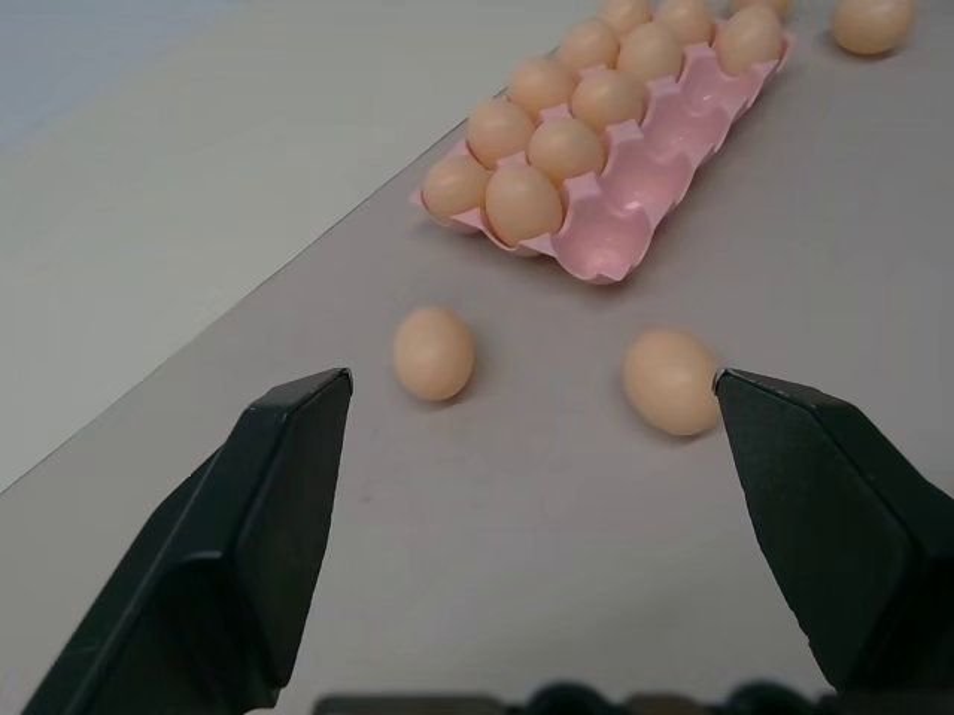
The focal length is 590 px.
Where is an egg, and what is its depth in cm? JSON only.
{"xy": [525, 209], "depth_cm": 30.3}
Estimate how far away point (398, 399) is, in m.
0.296
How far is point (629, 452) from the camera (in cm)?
25.4
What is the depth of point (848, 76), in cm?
36.8
